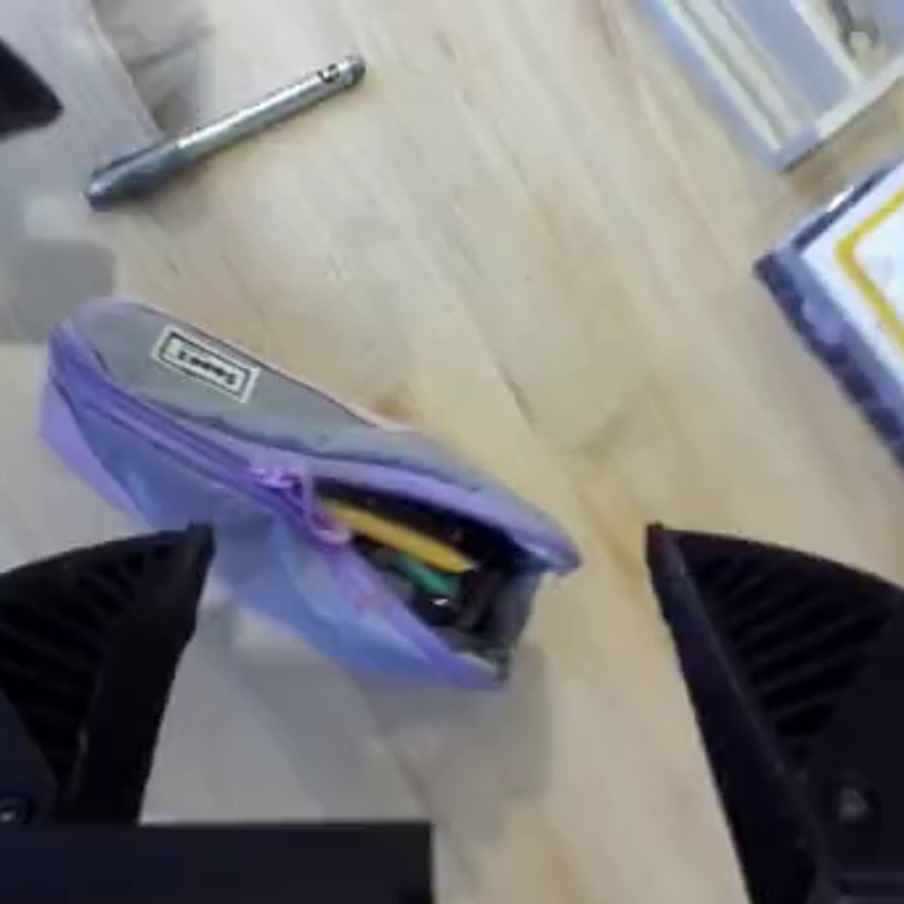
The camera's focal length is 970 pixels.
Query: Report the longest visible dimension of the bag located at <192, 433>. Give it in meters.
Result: Somewhere around 0.211 m.
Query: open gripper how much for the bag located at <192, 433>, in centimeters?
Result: The bag located at <192, 433>: about 8.6 cm.
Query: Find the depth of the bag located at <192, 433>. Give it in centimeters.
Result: Approximately 33.1 cm.
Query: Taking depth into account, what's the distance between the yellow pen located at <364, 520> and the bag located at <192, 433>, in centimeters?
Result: Roughly 7.5 cm in a straight line.
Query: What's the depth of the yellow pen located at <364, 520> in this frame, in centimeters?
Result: Roughly 36.9 cm from the viewpoint.
